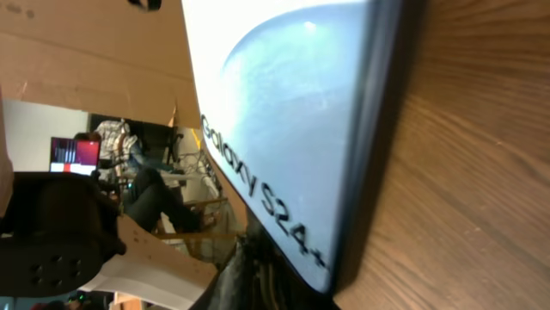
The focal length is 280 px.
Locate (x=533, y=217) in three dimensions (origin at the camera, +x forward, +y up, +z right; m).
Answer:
(0.246, -0.056, 0.232)

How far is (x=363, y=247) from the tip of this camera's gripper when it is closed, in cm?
32.9

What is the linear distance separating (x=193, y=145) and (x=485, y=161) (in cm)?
311.0

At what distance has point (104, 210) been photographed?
276mm

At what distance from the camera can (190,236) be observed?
2.142 metres

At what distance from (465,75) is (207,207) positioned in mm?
2334

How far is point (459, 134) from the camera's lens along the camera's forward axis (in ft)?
0.986

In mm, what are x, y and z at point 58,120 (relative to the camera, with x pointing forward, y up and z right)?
(3097, 378, -2406)

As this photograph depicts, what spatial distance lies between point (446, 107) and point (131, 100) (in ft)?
2.332

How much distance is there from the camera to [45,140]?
9.797 feet

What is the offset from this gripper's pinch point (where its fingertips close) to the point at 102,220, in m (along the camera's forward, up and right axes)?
(0.169, -0.028, -0.162)

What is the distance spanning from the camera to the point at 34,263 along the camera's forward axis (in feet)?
0.686

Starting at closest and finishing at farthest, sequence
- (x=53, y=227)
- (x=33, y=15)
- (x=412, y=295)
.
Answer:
(x=53, y=227), (x=412, y=295), (x=33, y=15)

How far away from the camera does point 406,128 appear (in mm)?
350

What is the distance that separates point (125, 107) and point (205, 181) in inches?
84.66

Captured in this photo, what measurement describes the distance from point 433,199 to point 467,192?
0.036 metres

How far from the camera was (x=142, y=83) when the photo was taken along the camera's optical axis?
0.727 metres

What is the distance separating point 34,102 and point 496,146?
863mm

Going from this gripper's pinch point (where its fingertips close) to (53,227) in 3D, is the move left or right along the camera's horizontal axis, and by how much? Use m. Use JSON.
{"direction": "left", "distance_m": 0.170}

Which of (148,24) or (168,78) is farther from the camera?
(168,78)

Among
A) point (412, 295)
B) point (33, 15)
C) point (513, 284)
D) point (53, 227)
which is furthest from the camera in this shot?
point (33, 15)

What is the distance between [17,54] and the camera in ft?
1.972

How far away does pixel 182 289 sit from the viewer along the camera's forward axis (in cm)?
34.0

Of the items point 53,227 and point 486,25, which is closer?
point 53,227

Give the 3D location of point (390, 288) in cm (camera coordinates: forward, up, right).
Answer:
(34.6, -16.7, 14.8)

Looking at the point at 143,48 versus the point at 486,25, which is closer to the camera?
the point at 486,25

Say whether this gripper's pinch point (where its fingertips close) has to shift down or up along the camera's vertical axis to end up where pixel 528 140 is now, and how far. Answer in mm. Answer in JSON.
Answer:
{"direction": "up", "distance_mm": 47}
